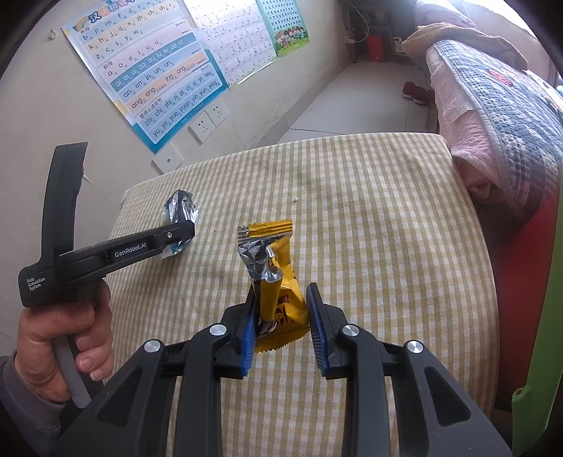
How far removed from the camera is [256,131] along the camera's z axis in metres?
0.905

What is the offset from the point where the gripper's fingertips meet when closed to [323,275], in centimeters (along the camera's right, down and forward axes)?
(3.2, -0.6, 4.1)

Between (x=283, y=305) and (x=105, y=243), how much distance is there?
0.392 ft

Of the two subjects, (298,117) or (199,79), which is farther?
(298,117)

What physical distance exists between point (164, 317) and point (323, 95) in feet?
4.888

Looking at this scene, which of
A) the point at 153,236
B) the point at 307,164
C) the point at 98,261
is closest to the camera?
the point at 98,261

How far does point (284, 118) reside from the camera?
1.020 meters

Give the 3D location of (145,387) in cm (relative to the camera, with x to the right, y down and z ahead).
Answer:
(-4.2, 4.6, 4.4)

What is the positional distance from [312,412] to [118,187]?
0.680 meters

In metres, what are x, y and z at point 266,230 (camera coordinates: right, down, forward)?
(-0.007, -0.004, 0.107)

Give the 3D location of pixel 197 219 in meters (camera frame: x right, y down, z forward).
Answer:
(-0.102, -0.021, 0.246)

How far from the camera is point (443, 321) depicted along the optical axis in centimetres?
12.0

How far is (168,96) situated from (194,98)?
0.102 meters

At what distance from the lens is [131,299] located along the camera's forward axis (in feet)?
0.726

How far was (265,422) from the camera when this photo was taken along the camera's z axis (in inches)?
4.80

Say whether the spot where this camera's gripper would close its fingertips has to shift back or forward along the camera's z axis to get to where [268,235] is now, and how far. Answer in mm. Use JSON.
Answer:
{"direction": "back", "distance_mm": 23}

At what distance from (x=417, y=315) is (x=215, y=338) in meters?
0.140

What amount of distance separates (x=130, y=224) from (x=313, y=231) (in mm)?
303

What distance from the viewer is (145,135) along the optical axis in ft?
1.646

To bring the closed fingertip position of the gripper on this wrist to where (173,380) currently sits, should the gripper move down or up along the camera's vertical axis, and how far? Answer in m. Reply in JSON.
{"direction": "down", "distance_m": 0.019}

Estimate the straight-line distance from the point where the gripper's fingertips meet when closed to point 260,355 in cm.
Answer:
6.5

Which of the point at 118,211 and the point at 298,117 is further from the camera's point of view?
the point at 298,117

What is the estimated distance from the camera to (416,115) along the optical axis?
0.868 meters

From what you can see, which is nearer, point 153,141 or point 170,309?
point 170,309

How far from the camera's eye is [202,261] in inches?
8.43

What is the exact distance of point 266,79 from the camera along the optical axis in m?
0.816

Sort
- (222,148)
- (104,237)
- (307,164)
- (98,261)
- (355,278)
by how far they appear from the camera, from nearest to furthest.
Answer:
(98,261)
(355,278)
(307,164)
(104,237)
(222,148)
